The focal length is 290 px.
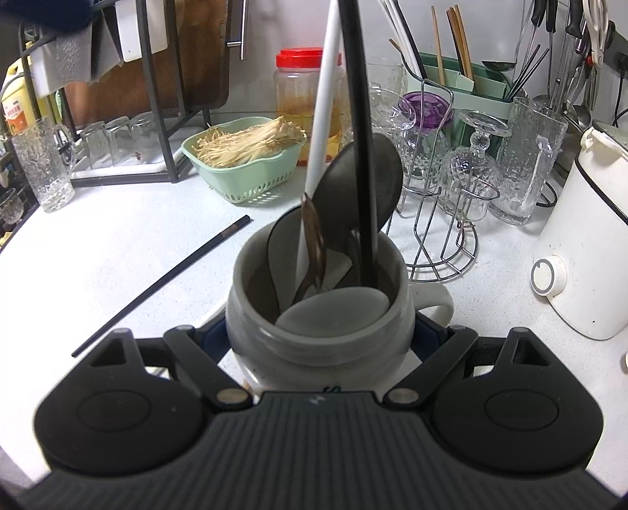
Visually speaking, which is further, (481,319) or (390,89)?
(390,89)

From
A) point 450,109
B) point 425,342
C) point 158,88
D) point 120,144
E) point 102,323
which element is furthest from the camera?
point 120,144

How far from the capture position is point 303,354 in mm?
80

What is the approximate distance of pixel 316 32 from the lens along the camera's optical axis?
36.6 centimetres

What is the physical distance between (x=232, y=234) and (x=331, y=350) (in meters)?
0.248

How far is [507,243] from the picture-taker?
11.79 inches

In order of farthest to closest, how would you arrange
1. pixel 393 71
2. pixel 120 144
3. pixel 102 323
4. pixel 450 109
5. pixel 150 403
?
pixel 120 144 → pixel 393 71 → pixel 450 109 → pixel 102 323 → pixel 150 403

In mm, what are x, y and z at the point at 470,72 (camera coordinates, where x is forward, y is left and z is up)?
(296, -201, 223)

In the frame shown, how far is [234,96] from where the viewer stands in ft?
1.479

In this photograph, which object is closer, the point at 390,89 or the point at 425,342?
the point at 425,342

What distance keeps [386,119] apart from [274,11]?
29.1cm

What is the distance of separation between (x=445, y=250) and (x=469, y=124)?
0.134m

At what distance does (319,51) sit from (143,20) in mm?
232

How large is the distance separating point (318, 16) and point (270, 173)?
27.2cm

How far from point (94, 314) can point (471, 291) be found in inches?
14.63

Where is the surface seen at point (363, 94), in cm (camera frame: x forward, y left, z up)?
(6.7, -1.2, 3.7)

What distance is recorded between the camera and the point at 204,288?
0.252 m

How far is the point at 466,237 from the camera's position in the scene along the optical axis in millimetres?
303

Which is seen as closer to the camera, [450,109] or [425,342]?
[425,342]

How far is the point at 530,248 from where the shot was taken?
29.4cm

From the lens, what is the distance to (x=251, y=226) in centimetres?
31.4

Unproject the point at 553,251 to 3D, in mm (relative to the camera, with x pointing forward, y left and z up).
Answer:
(223, -239, -11)

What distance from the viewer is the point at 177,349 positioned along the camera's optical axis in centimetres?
7.0
